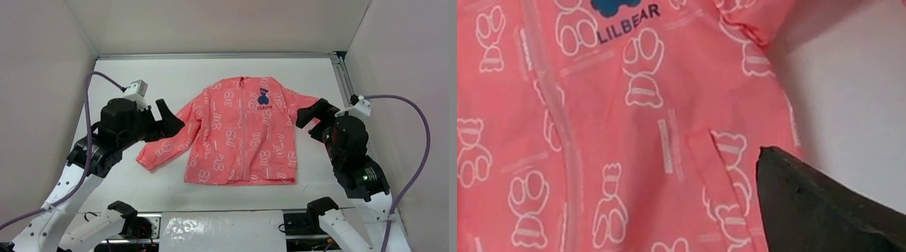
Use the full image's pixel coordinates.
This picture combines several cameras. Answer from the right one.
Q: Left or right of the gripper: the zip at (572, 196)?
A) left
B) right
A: A)
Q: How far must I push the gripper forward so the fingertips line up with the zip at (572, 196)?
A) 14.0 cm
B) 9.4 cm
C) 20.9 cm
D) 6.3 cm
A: A)
